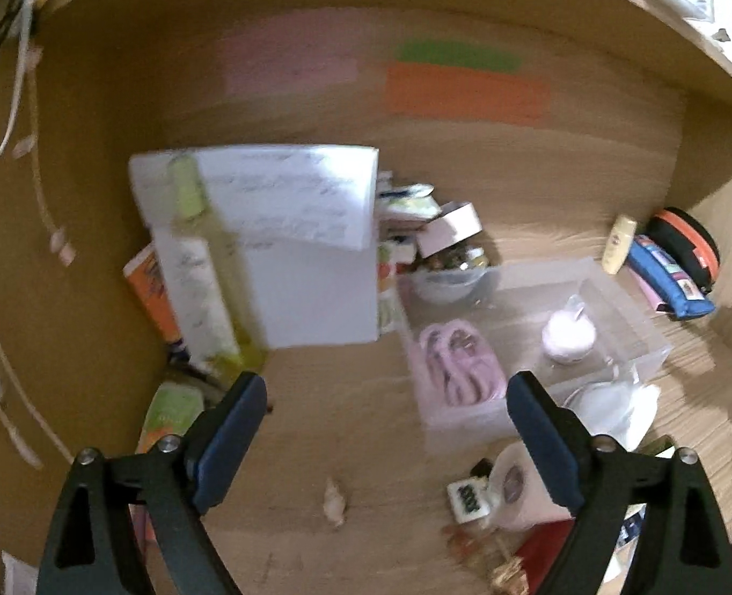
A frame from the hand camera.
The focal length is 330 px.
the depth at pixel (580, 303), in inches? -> 14.1
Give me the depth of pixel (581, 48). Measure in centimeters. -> 26.0
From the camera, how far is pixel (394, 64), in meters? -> 0.291
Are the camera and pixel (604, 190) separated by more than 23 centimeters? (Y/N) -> Y
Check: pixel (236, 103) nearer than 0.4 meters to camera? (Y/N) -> Y
